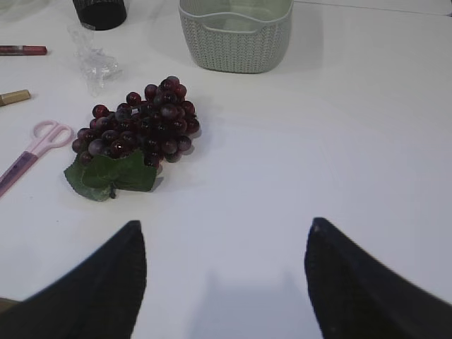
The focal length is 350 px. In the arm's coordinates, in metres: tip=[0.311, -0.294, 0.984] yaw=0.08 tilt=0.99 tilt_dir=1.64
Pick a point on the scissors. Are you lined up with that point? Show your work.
Scissors: pixel (44, 141)
Spot straight below the gripper: (215, 320)
Gap right in the picture ≈ -0.208 m
Gap up in the picture ≈ 0.207 m
Picture right, in the arm's axes = (cos(yaw), sin(yaw)) = (cos(0.08), sin(0.08)) = (0.997, 0.080)
Picture up, in the arm's axes = (-sin(yaw), cos(yaw)) = (-0.080, 0.997)
Move = gap right × picture right + gap up × picture up = -0.208 × (0.997, 0.080) + 0.207 × (-0.080, 0.997) = (-0.224, 0.190) m
Target = tip + move = (0.311, -0.294) + (-0.224, 0.190) = (0.087, -0.104) m
Length of the move = √((-0.224)² + 0.190²) = 0.294 m
Lined up (within 0.02 m)? 0.294 ≥ 0.02, so no
